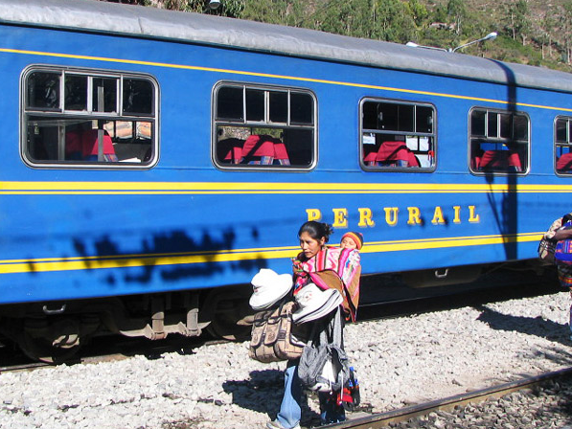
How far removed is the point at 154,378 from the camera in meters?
6.16

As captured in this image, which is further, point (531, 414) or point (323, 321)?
point (531, 414)

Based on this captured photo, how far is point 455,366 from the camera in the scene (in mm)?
6804

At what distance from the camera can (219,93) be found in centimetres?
662

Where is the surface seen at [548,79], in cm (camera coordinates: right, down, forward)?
(374, -192, 962)

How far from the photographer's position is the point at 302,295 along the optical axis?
170 inches

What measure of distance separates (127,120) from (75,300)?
1756 millimetres

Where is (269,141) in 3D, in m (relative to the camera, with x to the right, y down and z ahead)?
(-0.17, -0.77, 6.99)

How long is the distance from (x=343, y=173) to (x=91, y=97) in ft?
9.55

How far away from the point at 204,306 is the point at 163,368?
0.83 meters

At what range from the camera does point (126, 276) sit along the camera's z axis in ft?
20.0

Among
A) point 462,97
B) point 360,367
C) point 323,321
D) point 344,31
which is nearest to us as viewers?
point 323,321

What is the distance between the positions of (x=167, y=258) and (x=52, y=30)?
2278mm

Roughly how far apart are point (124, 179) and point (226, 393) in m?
2.12

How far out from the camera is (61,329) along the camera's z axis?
6270 mm

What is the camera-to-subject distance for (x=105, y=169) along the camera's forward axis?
5974mm

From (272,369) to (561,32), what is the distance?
274 feet

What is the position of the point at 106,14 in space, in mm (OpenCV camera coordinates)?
(-1631, -1819, 6049)

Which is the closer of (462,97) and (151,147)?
(151,147)

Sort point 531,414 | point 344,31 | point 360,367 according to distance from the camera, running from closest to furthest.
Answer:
point 531,414
point 360,367
point 344,31

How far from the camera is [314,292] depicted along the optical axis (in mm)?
4323

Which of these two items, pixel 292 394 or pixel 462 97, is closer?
pixel 292 394

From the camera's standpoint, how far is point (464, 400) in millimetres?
5544
